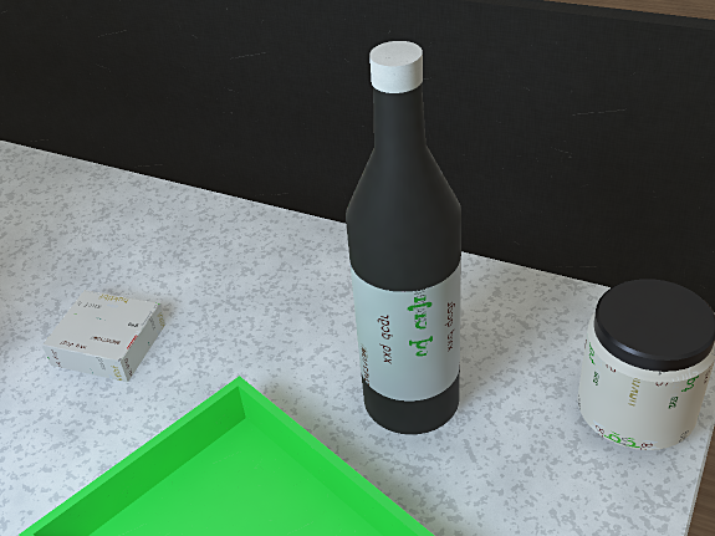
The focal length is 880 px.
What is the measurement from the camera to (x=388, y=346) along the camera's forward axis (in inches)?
24.30

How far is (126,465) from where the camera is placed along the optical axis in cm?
62.1

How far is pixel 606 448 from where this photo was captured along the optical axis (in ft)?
2.158

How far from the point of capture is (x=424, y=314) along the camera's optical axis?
59.5 centimetres

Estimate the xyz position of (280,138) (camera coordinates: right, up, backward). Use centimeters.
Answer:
(-9.6, 16.1, -109.6)

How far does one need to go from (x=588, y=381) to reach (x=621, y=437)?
0.152 feet

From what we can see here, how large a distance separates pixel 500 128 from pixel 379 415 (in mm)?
398

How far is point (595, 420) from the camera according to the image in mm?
657

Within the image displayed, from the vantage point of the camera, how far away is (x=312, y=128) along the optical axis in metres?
1.062

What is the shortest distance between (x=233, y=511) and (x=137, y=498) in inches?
2.94

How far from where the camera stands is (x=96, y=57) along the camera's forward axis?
3.769 ft

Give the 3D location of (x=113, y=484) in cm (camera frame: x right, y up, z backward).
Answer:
(-17.4, -15.5, -61.9)

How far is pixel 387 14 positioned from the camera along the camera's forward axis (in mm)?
918
